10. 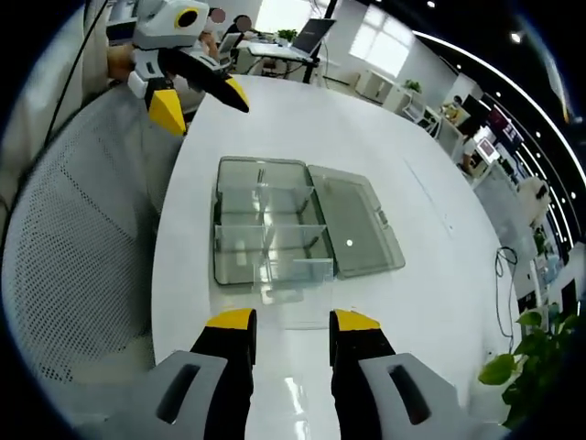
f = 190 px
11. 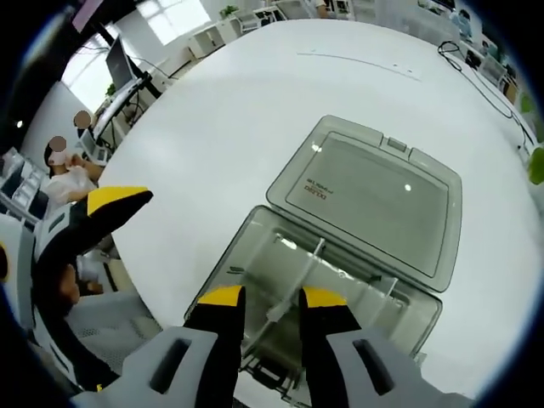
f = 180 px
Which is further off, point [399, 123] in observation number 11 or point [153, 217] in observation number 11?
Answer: Point [153, 217] in observation number 11.
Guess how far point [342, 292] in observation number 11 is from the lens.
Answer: 0.131 m.
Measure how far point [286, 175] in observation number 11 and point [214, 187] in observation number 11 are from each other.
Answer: 0.104 m.
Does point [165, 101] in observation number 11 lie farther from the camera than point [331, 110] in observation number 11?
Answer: Yes.
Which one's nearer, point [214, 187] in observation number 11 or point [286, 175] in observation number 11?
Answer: Point [286, 175] in observation number 11.
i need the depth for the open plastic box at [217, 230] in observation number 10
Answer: 0.171 m.
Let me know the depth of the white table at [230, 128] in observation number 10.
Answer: 0.345 m.
